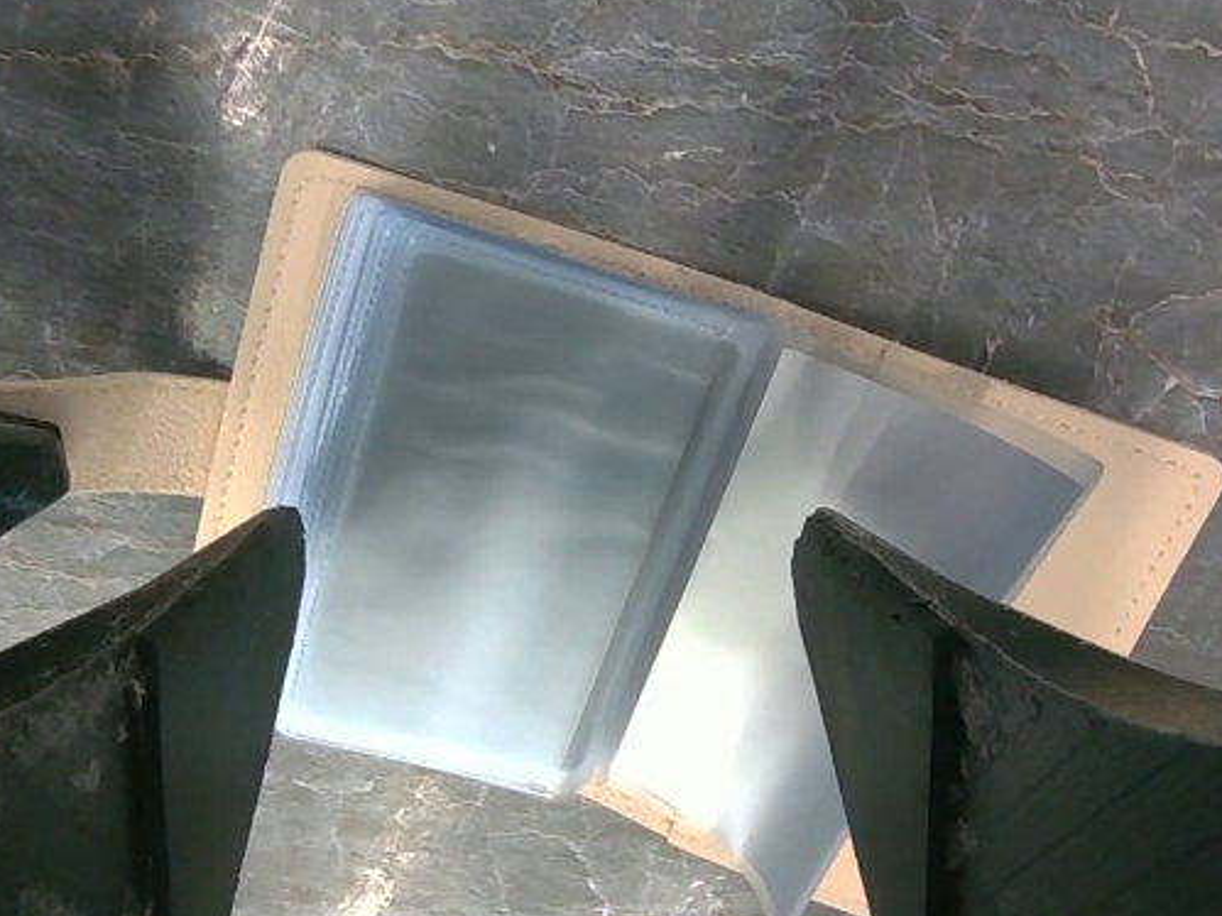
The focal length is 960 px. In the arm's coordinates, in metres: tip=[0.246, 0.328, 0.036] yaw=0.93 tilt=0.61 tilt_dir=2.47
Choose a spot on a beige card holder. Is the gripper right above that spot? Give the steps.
Beige card holder: pixel (1152, 527)
Where the gripper would land: (543, 500)
Offset right in the image ≈ 0.115 m
Offset up in the image ≈ -0.010 m
Image right, in the arm's axes = (cos(yaw), sin(yaw)) = (cos(0.93), sin(0.93)) = (0.598, 0.802)
Image up, in the arm's axes = (-sin(yaw), cos(yaw)) = (-0.802, 0.598)
Move = offset right × image right + offset up × image up = 0.115 × (0.598, 0.802) + (-0.010) × (-0.802, 0.598) = (0.077, 0.086) m
New position = tip + move = (0.246, 0.328) + (0.077, 0.086) = (0.323, 0.414) m
Length of the move = √(0.077² + 0.086²) = 0.115 m
Lined up (within 0.02 m)? 0.115 ≥ 0.02, so no
